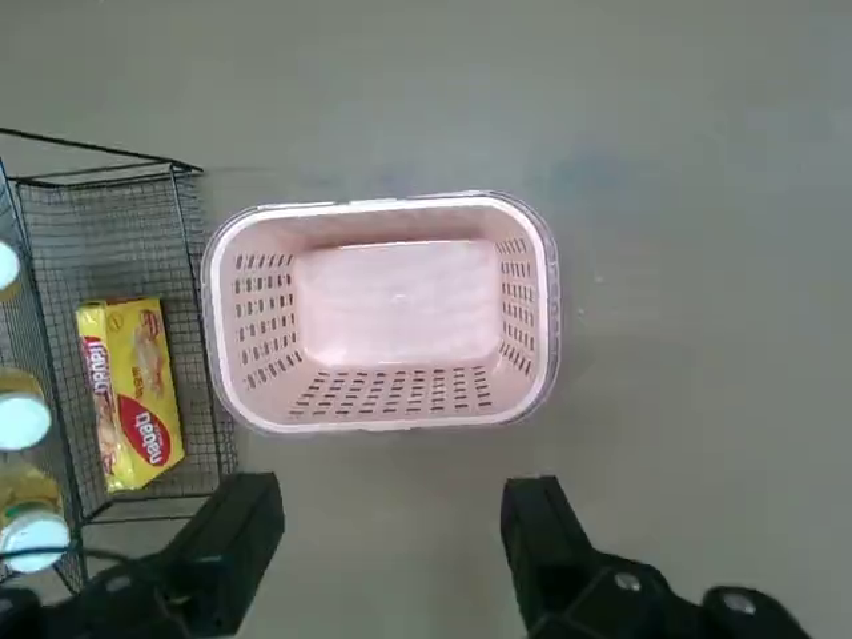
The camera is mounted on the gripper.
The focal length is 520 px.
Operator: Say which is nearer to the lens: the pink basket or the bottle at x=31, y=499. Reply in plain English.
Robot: The bottle, I think.
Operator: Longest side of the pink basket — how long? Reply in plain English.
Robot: I'd guess 297 millimetres.
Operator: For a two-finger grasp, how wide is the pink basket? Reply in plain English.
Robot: 196 millimetres, roughly.
